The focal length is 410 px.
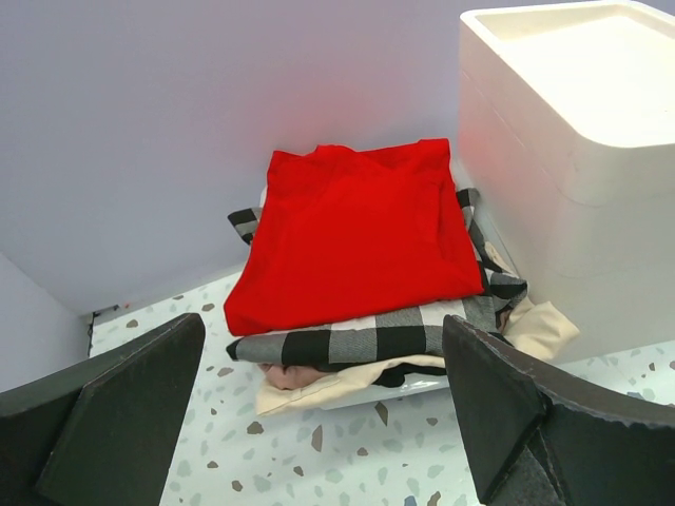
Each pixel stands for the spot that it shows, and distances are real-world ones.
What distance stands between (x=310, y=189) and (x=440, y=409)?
310mm

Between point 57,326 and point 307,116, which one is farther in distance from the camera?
point 57,326

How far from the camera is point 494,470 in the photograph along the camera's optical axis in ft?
0.329

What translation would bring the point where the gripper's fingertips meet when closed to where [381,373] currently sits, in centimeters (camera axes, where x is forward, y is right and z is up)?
(18.4, 3.8, -7.0)

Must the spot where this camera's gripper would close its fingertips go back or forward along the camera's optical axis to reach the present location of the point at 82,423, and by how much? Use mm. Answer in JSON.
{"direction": "back", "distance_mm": 70}

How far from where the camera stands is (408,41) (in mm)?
512

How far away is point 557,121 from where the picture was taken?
0.280 m

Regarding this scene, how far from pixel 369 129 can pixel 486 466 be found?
0.525 metres

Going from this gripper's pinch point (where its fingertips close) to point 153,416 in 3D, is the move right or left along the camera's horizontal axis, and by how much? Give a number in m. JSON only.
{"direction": "left", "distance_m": 0.043}

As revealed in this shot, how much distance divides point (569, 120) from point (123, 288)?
624 mm

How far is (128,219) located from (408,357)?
436 millimetres

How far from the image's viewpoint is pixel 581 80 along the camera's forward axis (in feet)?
1.187

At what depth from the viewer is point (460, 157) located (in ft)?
1.711

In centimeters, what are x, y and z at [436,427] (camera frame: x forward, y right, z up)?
(42.1, 9.5, -17.6)

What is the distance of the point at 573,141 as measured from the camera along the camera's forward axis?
0.874ft

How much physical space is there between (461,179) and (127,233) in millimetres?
459

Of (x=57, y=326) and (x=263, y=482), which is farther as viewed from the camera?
(x=57, y=326)

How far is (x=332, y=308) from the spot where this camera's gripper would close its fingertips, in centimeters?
22.2

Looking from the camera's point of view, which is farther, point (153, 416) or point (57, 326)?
point (57, 326)

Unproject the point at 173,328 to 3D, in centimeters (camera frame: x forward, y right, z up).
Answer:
(12.4, -5.2, -2.2)

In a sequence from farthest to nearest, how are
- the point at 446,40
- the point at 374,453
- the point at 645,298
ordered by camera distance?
the point at 446,40, the point at 374,453, the point at 645,298

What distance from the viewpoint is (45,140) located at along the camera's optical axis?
46.4 cm

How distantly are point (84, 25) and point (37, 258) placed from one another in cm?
31.9

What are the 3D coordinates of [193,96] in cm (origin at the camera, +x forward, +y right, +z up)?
(48.3, -17.8, 18.9)

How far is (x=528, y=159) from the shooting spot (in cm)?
33.6

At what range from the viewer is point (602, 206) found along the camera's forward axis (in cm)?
27.7

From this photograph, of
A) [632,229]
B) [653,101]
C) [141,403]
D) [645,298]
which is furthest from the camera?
[645,298]
